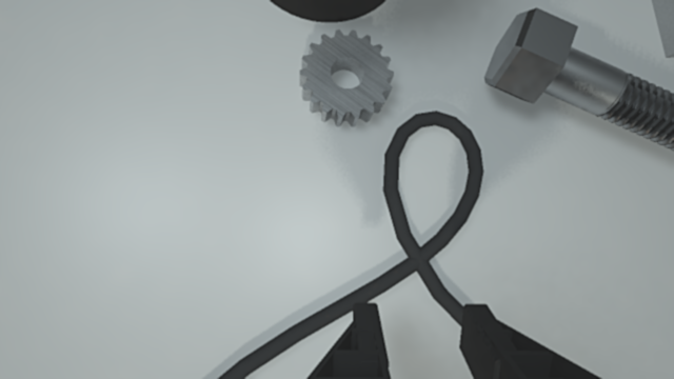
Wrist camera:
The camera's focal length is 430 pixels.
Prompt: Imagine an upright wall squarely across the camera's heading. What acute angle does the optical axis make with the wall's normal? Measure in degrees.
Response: 78

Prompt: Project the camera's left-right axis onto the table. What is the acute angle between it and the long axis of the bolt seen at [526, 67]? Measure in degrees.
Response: 24

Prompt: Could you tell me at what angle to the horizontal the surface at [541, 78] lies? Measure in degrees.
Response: 60

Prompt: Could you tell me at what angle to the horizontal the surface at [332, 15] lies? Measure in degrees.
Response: 86

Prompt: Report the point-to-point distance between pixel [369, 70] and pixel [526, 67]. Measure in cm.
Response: 5.9

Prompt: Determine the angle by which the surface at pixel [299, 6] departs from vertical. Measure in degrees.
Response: 4

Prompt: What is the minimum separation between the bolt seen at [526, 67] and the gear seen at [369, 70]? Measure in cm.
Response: 3.9

